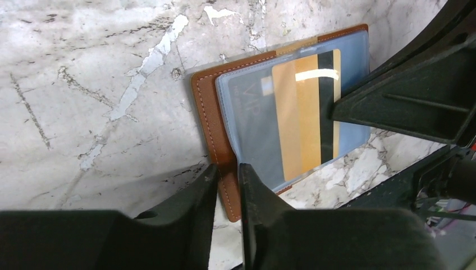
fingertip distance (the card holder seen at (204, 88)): 5.0 cm.
